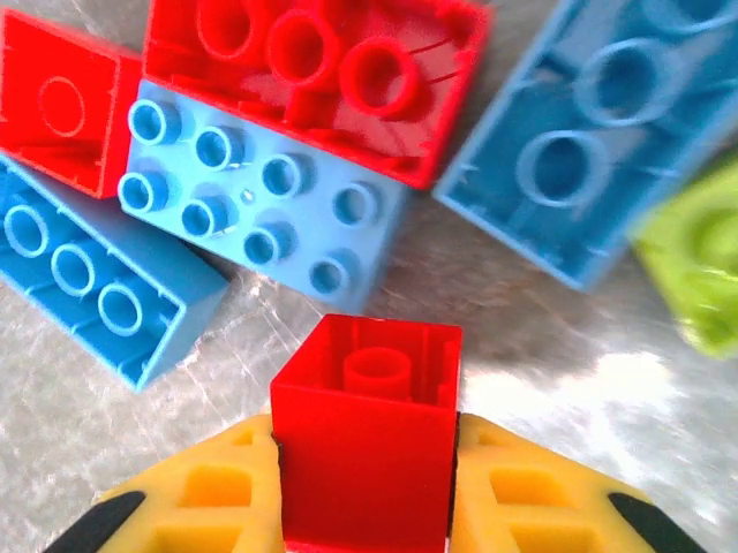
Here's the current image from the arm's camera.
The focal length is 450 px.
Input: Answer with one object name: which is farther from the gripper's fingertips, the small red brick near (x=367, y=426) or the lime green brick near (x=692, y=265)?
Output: The lime green brick.
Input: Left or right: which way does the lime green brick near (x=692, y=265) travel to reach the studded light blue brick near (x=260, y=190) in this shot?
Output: Left.
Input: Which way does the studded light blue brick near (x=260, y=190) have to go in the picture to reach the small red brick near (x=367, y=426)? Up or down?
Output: Down.
